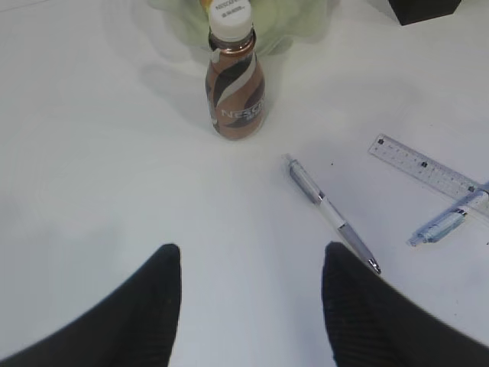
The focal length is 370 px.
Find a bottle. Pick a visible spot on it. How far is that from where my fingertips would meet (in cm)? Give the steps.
Where the fingertips would meet: pixel (252, 270), depth ~ 12.0 cm
Bottle: pixel (234, 80), depth ~ 32.0 cm
Ahead = object depth - fingertip depth = 32.0 - 12.0 = 20.0 cm
Right of the fingertips ~ -1.1 cm
Down from the fingertips ~ -10.9 cm
Total distance = sqrt(ahead**2 + right**2 + down**2) = sqrt(20.0**2 + (-1.1)**2 + (-10.9)**2) = 22.8 cm
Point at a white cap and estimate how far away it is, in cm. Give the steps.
Location: (230, 15)
Opposite edges: (209, 21), (251, 21)
Apparent size = 251 - 209 = 42 px
Actual size ~ 3.0 cm
Depth = focal length * actual size / apparent size = 370 * 3.0 / 42 = 26.4 cm
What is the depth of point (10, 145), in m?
0.417
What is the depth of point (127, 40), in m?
0.466
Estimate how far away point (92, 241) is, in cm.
37.8
